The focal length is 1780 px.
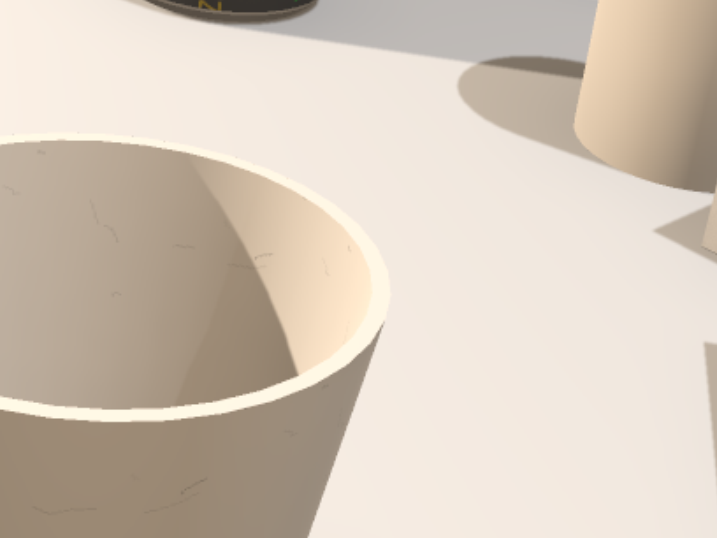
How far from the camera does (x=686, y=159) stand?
0.53 m

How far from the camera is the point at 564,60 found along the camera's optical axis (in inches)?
24.20

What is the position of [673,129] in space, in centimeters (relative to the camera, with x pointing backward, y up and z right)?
(-52.7, 4.2, 9.4)

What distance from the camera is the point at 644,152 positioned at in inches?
21.03

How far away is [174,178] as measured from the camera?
32.4 cm

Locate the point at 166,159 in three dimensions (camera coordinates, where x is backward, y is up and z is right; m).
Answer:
(-0.323, 0.020, -0.034)

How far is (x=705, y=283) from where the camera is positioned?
484mm

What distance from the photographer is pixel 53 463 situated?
25.1 cm

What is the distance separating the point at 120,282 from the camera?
331 mm

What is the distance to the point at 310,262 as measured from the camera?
0.31 meters

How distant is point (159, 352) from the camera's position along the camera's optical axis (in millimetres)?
335
